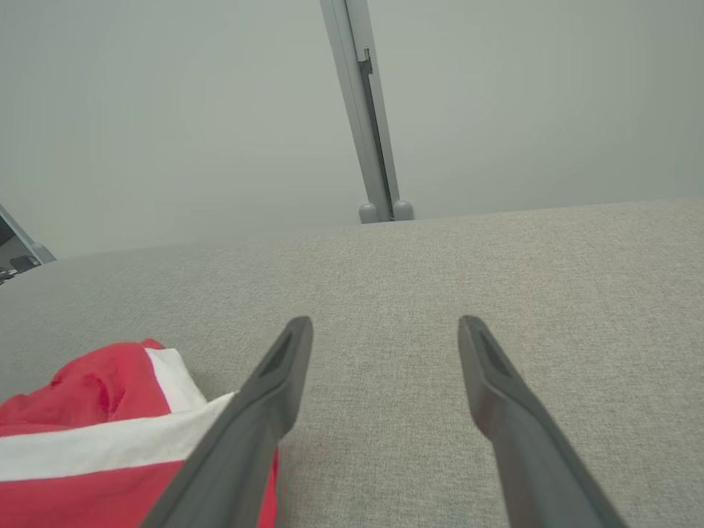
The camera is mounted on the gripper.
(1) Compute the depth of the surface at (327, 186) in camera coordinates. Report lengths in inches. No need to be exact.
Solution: 29 inches, roughly.
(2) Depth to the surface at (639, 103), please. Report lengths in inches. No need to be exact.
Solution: Depth: 21 inches.
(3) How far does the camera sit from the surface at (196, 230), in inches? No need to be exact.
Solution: About 35 inches from the camera.
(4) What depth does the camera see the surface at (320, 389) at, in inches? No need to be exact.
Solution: 9 inches, roughly.
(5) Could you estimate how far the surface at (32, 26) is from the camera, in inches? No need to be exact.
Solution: The camera is 27 inches from the surface at (32, 26).
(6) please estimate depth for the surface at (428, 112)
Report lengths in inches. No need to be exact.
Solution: Looks like 24 inches.
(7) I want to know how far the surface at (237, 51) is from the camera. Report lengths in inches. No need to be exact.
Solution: Close to 25 inches.
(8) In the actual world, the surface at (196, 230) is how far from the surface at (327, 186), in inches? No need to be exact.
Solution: Best guess: 14 inches.
